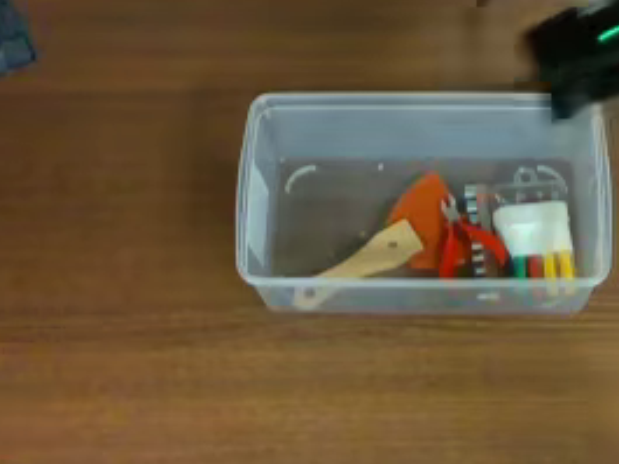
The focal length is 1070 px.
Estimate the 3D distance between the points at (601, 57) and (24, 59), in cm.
37.9
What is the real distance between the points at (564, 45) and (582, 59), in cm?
2.7
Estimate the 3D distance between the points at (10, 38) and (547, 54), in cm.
35.4
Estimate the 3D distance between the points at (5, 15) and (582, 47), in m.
0.376
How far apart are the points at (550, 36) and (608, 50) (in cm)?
4.4
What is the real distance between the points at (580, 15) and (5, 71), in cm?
37.2
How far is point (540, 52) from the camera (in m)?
0.721
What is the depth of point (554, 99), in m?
0.726
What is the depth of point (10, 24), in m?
0.694
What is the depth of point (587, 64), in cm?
70.1
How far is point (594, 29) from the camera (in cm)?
70.2
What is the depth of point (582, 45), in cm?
70.1
